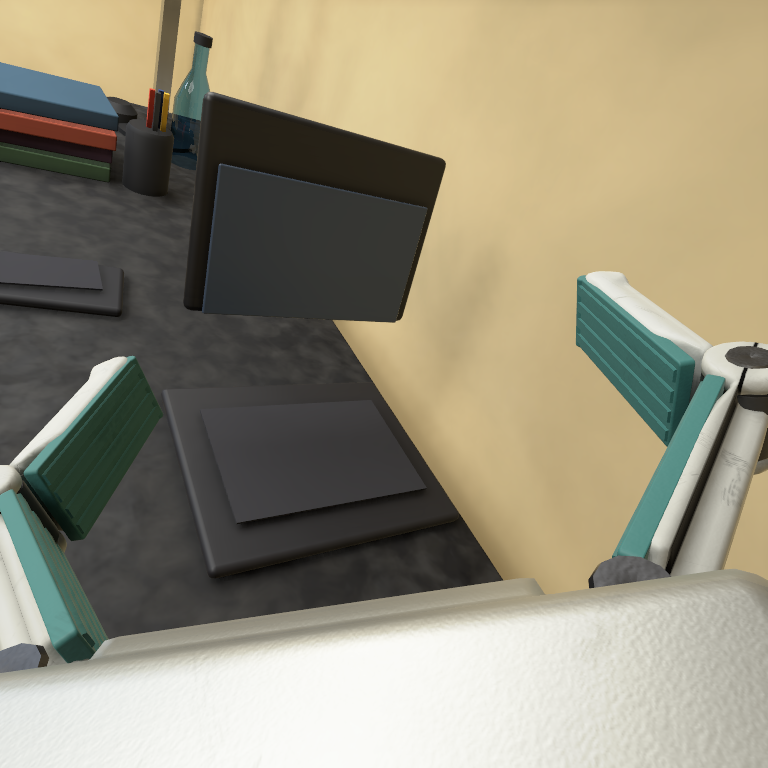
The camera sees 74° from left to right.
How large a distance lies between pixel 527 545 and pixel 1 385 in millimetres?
803

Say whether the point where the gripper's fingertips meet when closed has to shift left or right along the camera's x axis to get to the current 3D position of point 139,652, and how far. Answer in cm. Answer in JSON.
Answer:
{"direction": "left", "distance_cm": 2.0}

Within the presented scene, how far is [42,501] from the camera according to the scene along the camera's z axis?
13.0cm

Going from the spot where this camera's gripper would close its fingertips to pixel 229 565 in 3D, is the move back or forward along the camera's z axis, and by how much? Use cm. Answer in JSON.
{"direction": "forward", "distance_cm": 38.4}

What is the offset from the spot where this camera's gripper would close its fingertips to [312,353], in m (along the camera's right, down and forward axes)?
(-0.124, -0.045, 0.782)

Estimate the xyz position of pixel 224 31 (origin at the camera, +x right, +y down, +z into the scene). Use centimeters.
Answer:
(-64.4, -142.3, 207.1)

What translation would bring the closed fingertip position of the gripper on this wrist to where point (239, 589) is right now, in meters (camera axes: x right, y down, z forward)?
(-0.148, 0.235, 0.385)

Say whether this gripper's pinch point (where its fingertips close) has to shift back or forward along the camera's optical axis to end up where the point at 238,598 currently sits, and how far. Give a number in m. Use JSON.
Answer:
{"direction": "forward", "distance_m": 0.377}

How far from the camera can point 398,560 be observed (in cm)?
66.2

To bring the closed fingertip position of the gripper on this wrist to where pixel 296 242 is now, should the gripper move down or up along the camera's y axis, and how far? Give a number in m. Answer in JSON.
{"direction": "up", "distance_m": 0.171}

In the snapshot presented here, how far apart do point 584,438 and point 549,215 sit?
1.153ft

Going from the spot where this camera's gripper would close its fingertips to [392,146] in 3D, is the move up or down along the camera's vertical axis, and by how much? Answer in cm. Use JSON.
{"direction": "up", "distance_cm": 30.1}

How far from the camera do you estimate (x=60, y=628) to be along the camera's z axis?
0.080 meters

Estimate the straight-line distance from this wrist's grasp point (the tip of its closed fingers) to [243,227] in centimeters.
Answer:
50.7

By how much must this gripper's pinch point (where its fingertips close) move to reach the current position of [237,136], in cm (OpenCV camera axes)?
(-15.5, -26.5, 40.2)

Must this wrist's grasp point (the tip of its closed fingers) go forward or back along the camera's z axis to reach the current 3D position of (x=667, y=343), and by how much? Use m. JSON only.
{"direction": "back", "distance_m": 0.053}

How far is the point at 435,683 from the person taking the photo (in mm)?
46

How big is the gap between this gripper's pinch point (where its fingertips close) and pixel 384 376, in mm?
1027

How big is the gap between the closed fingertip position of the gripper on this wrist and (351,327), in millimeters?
1154

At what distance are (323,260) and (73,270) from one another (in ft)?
1.494
